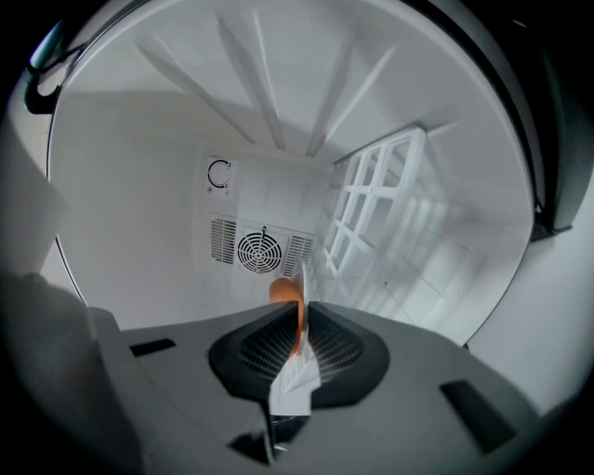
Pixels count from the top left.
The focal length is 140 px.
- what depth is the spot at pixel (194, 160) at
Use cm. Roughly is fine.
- 18 centimeters
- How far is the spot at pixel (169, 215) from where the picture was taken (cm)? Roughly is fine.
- 16 centimeters
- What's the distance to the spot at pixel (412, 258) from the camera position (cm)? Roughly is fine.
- 19 centimeters
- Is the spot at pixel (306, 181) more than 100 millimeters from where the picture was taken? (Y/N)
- Y
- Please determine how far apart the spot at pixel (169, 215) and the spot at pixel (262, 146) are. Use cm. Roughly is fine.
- 17 centimeters
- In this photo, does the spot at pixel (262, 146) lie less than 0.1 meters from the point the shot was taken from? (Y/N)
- N
